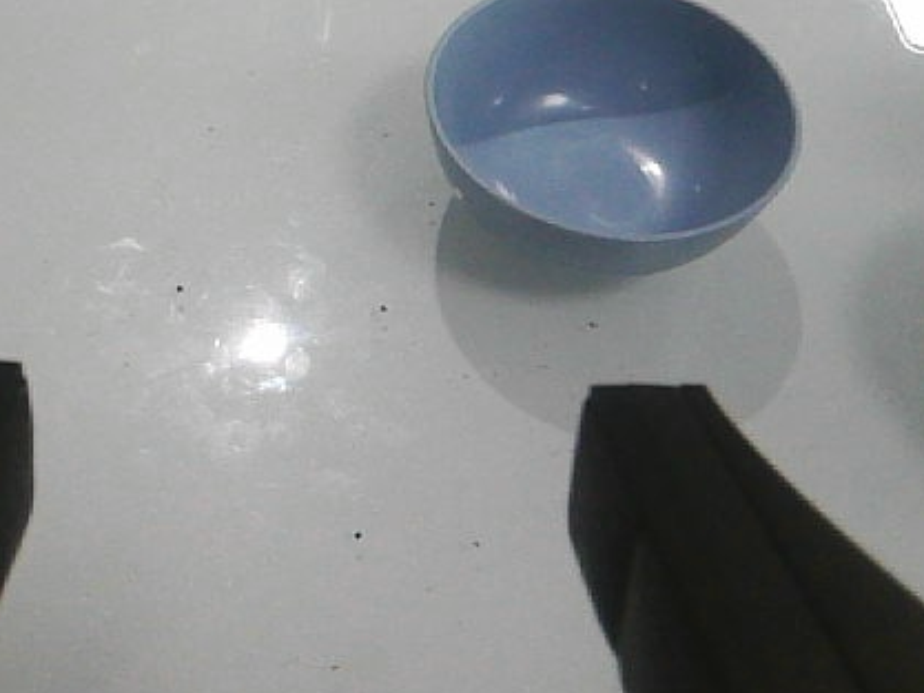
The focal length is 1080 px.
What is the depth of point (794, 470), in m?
0.369
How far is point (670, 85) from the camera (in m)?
0.449
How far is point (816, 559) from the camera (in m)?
0.083
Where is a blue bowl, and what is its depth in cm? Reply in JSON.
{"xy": [614, 129], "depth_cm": 46.0}
